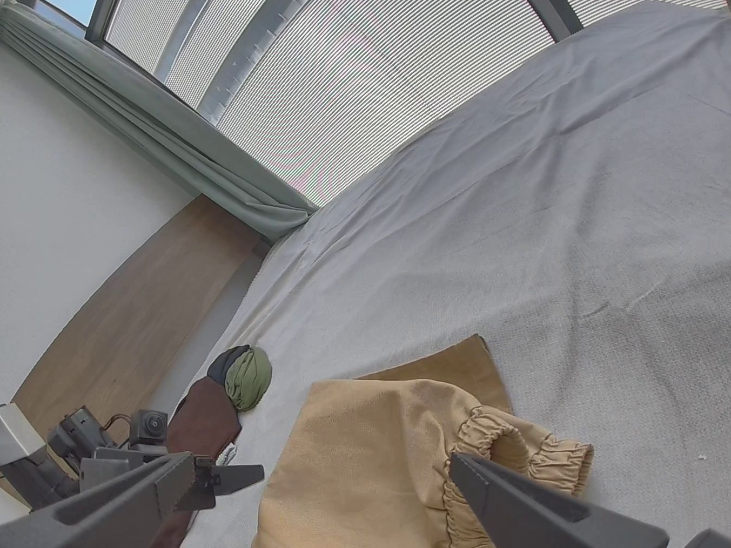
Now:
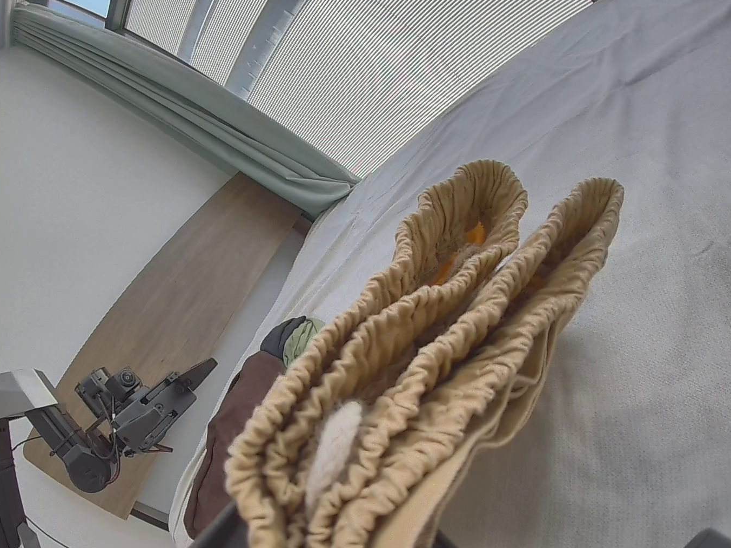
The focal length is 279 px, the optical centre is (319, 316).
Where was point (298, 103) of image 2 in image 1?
[263, 131]
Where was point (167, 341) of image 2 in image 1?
[121, 360]
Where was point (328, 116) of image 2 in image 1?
[290, 145]
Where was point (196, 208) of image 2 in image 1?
[156, 228]
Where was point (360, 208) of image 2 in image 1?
[312, 239]
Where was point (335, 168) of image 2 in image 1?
[295, 196]
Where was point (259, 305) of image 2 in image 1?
[213, 328]
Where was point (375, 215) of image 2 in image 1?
[322, 249]
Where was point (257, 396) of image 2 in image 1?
[199, 422]
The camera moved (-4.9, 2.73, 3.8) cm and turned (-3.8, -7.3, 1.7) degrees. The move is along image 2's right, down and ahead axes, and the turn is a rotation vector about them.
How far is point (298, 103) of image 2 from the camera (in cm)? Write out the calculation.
In image 1: (263, 131)
Lens distortion: too large to triangulate
Depth ≈ 102.6 cm
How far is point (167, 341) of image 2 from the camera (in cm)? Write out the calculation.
In image 1: (121, 360)
Lens distortion: too large to triangulate
Depth ≈ 89.8 cm
